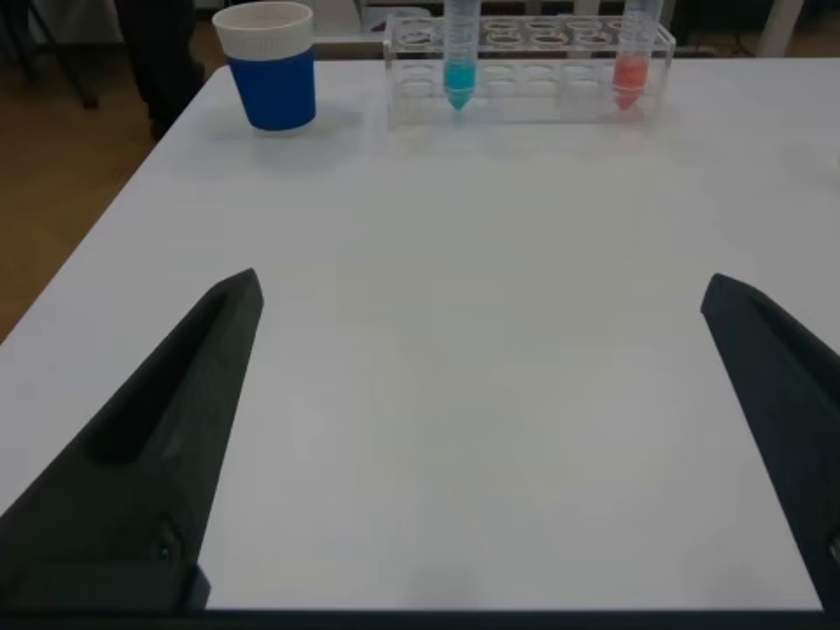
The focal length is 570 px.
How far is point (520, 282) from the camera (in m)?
0.345
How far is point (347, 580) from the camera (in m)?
0.219
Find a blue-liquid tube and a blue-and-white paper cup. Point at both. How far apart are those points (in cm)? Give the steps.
Blue-liquid tube: at (466, 44), depth ≈ 46.1 cm
Blue-and-white paper cup: at (266, 93), depth ≈ 45.2 cm
Offset in the image plane ≈ 16.6 cm
Depth offset = 46.1 − 45.2 = 0.9 cm
Total distance = √(offset in the image plane² + depth offset²) = √(16.6² + 0.9²) = 16.6 cm
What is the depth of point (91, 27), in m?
2.716
